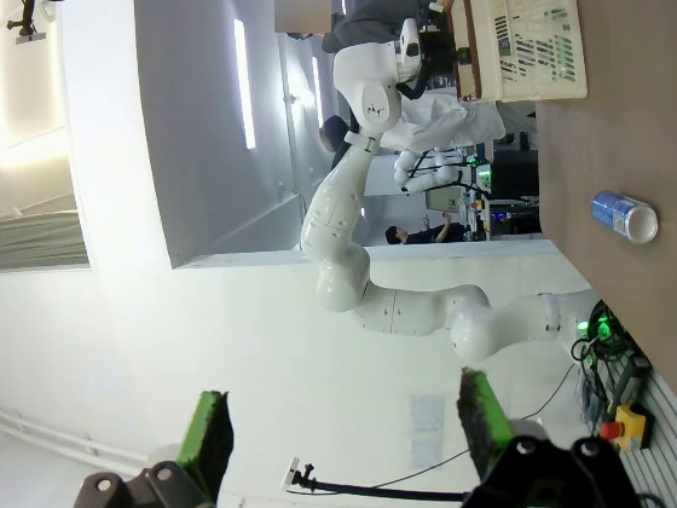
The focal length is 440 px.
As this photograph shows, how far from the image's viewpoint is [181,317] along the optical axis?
2.347 meters

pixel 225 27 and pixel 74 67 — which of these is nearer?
pixel 74 67

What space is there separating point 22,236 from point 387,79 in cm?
299.9

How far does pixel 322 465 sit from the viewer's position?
253.5 centimetres

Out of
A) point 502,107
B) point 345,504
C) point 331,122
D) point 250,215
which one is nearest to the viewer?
point 502,107

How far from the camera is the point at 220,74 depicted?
287.0cm

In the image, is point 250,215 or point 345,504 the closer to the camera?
point 345,504

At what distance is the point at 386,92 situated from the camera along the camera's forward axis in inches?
31.01

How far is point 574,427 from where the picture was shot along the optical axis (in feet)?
6.090

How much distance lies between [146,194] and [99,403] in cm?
174.3

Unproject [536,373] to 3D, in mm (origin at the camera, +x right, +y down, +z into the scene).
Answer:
(946, 567, 1880)

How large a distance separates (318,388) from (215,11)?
2678 mm

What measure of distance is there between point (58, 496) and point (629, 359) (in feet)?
12.922

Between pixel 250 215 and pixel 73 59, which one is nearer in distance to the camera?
pixel 73 59

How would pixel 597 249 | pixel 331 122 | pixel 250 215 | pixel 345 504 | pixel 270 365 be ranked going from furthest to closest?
pixel 250 215 → pixel 345 504 → pixel 270 365 → pixel 331 122 → pixel 597 249

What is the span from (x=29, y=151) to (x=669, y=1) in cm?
385.5

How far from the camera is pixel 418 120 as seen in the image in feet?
6.125

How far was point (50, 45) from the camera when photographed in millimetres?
2497

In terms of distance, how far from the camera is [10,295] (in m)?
2.683

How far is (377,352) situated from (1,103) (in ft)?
11.481

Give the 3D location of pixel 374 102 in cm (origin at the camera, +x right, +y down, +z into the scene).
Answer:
(6.7, -29.0, 79.5)

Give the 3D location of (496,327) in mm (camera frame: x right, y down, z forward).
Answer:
(355, 164, 925)

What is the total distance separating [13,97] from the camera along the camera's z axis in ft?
8.704
